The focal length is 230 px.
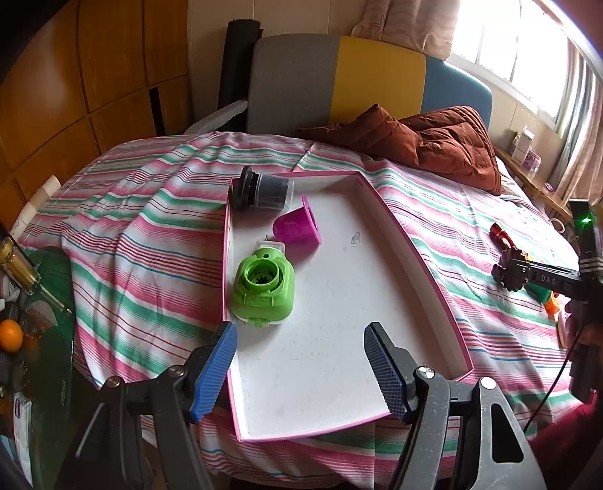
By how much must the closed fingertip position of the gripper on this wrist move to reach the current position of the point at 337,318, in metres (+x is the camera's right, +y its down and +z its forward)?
(0.034, 0.015, 0.073)

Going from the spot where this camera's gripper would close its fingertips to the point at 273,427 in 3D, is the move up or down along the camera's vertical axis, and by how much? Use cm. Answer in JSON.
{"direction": "down", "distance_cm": 8.8}

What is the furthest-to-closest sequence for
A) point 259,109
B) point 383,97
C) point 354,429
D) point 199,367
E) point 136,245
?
point 259,109 > point 383,97 > point 136,245 > point 354,429 > point 199,367

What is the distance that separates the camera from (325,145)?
1.481 feet

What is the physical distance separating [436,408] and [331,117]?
104.3 cm

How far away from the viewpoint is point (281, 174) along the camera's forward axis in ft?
1.00

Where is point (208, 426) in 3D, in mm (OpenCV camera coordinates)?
(-70, 125, 136)

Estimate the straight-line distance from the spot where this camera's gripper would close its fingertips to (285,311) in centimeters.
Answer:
4.9

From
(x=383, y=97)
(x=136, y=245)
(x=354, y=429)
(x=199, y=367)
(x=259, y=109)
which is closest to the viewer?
(x=199, y=367)

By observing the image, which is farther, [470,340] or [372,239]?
[372,239]

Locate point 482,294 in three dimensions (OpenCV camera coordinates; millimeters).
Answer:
(237, 40, 231)

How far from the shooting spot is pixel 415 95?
2.272 ft

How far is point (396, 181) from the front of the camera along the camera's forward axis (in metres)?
0.36

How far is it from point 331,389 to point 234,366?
0.08 m

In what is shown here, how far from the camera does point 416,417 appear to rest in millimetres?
56

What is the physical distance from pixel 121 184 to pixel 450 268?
1.917ft

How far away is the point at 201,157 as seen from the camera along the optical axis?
0.40m

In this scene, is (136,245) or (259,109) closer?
(136,245)

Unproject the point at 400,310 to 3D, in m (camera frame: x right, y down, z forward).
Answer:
(0.099, 0.046, 0.210)

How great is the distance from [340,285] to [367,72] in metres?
0.95

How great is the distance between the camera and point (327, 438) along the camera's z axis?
13.8cm

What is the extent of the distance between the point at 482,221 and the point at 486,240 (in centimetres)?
6.4

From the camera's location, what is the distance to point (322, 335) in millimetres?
193

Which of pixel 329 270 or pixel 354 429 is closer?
pixel 354 429

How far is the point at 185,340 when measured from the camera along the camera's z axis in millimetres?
183

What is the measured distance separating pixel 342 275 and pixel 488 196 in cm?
50.1

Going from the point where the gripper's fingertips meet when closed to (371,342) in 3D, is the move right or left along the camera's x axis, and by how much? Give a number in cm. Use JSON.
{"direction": "right", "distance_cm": 3.4}
